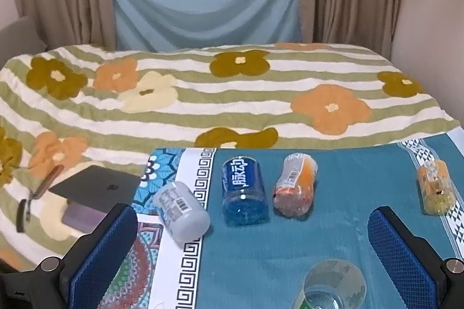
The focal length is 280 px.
To end up at the blue bottle at pixel [244, 197], does the dark laptop have to move farther from the camera or closer to it?
Closer
Is the orange-filled bottle at pixel [295, 192] to the left or right of the yellow-orange container at pixel [436, 189] in the image?
Left
Quick one: is the dark laptop closer to the lens than the yellow-orange container at pixel [436, 189], or farther?
Farther
Fingers open to 3.2cm. Is the orange-filled bottle at pixel [295, 192] too wide for them?
Yes
Hey, in this wrist-cam shot, is the teal cloth at pixel [301, 247] down or up from the yellow-orange container at pixel [436, 189]?
Down
For the dark laptop to end up at the blue bottle at pixel [244, 197], does it shift right or left?
Right
